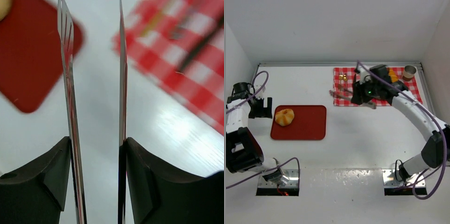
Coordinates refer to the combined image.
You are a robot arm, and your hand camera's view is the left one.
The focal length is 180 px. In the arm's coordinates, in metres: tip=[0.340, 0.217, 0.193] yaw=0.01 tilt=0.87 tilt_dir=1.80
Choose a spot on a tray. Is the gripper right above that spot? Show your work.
Tray: at (19, 56)
Spot straight below the gripper: (126, 124)
Error right in the image ≈ -0.230 m
Error up in the image ≈ 0.146 m
Image right, in the arm's axes = (cos(yaw), sin(yaw)) = (cos(0.01), sin(0.01)) = (1.000, 0.010)
Image up, in the arm's axes = (-sin(yaw), cos(yaw)) = (-0.010, 1.000)
Move = error right · image right + error up · image up = -0.230 · (1.000, 0.010) + 0.146 · (-0.010, 1.000) = (-0.231, 0.144) m
Target = tip + move = (0.340, 0.217) + (-0.231, 0.144) = (0.109, 0.361) m
Length of the move = √((-0.231)² + 0.144²) = 0.272 m
Lined up (within 0.02 m)? 0.272 ≥ 0.02, so no
